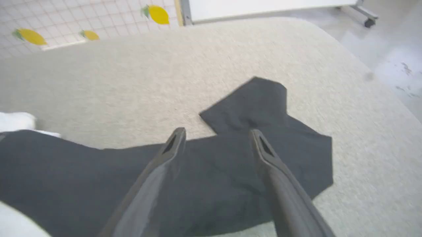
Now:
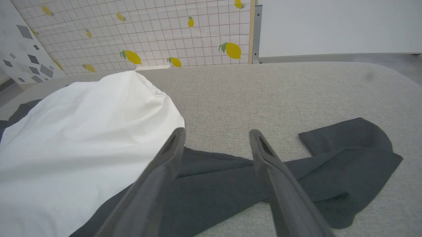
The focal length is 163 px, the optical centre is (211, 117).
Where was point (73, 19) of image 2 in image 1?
out of view
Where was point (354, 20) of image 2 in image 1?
out of view
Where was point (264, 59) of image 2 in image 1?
[199, 22]
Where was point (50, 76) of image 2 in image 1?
out of view
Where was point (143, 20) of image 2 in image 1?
out of view
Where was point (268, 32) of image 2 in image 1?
out of view
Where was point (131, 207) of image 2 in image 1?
on the gripper
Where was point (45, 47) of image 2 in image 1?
out of view
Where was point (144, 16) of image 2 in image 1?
out of view
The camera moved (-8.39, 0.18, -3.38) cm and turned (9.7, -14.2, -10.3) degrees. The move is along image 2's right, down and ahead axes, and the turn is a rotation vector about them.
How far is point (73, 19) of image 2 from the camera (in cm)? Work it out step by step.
In image 1: out of view, so can't triangulate
Depth ≈ 82.8 cm
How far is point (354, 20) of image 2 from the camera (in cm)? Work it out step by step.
In image 1: out of view, so can't triangulate
Depth ≈ 83.6 cm
